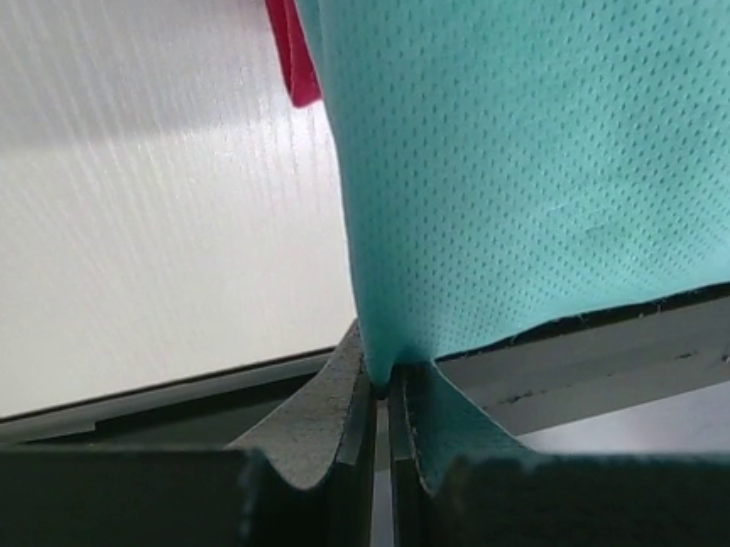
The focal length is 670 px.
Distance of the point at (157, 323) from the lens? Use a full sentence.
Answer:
The camera's distance to the point at (157, 323) comes out to 10.2 inches.
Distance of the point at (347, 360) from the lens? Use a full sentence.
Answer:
The camera's distance to the point at (347, 360) comes out to 4.5 inches.
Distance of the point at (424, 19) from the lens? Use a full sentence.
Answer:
The camera's distance to the point at (424, 19) comes out to 3.6 inches.
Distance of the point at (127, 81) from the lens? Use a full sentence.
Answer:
The camera's distance to the point at (127, 81) comes out to 6.8 inches.
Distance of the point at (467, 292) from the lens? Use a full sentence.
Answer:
The camera's distance to the point at (467, 292) comes out to 4.8 inches.
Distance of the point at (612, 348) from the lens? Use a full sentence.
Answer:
The camera's distance to the point at (612, 348) comes out to 15.0 inches.
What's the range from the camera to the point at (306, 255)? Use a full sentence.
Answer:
In camera coordinates, the point at (306, 255) has a depth of 9.7 inches.
